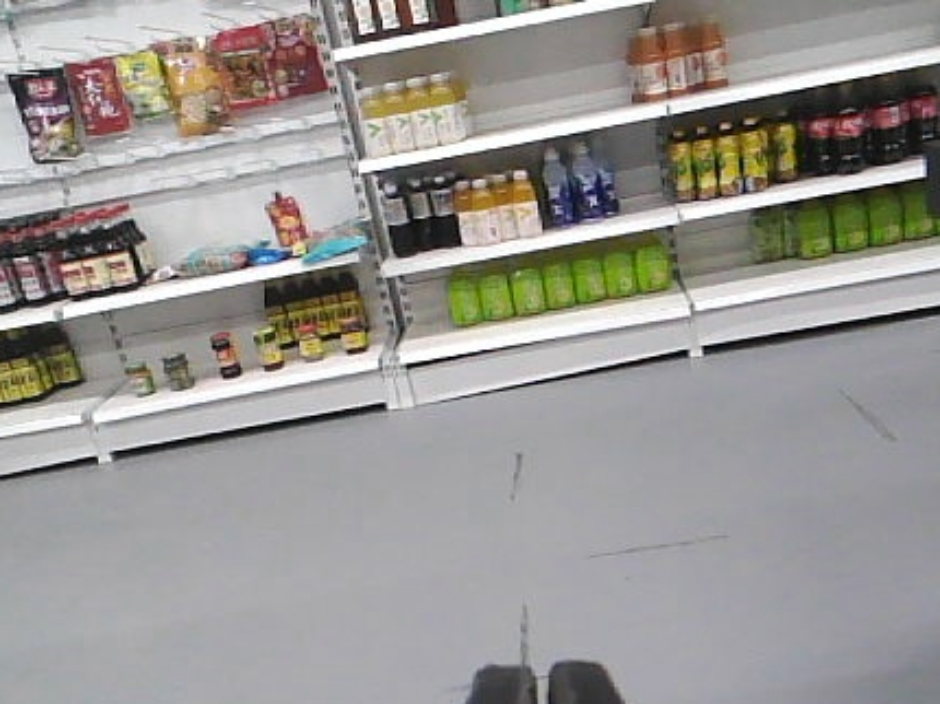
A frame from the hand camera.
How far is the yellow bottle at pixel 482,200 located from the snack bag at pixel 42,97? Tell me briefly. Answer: I'd say 1352 millimetres.
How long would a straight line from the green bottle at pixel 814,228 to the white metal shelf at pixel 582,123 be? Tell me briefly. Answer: It comes to 795 millimetres.
